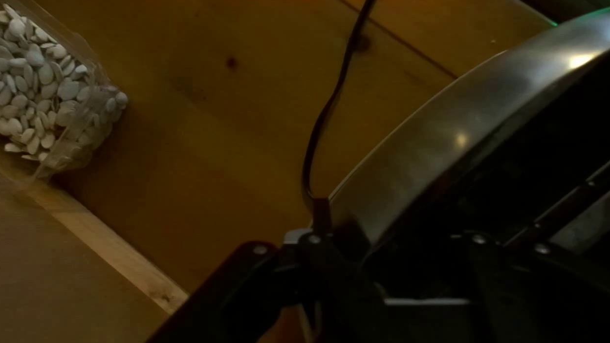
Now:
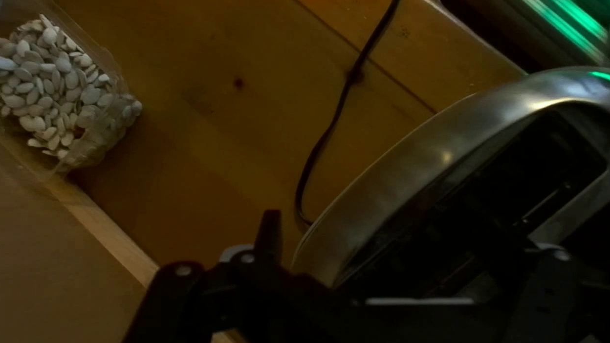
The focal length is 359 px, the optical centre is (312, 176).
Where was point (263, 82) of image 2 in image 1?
[258, 59]
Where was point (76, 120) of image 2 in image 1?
[55, 118]
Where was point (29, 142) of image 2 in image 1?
[6, 147]
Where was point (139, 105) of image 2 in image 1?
[123, 97]
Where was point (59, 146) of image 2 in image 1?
[40, 149]
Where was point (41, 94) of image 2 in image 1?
[13, 93]
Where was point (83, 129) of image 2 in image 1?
[63, 128]
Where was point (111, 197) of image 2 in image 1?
[103, 200]
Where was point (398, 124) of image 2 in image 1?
[412, 93]
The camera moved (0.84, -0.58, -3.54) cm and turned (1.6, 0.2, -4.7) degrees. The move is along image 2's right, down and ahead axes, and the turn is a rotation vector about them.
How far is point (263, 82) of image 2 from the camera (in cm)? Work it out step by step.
Same point in image 1: (258, 59)
Lens distortion: small
Corrected for the turn = (258, 59) rotated by (-1.6, -0.2, 4.7) degrees = (266, 66)
Shift in y = 66 − 82 = -16 px
Pixels from centre = 66 − 176 = -110 px
Depth = (focal length × move down − pixels from centre × move ahead) / shift = (359 × (-0.58) − (-110) × (-3.54)) / (-16) = (-208.22 − 389.4) / (-16) = -597.62 / (-16) = 37.4 cm
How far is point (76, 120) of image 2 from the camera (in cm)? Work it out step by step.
Same point in image 1: (55, 118)
Lens distortion: small
Corrected for the turn = (55, 118) rotated by (-1.6, -0.2, 4.7) degrees = (60, 107)
Shift in x = 60 − 76 = -16 px
Pixels from centre = 60 − 312 = -252 px
Depth = (focal length × move right − pixels from centre × move ahead) / shift = (359 × 0.84 − (-252) × (-3.54)) / (-16) = (301.56 − 892.08) / (-16) = -590.52 / (-16) = 36.9 cm
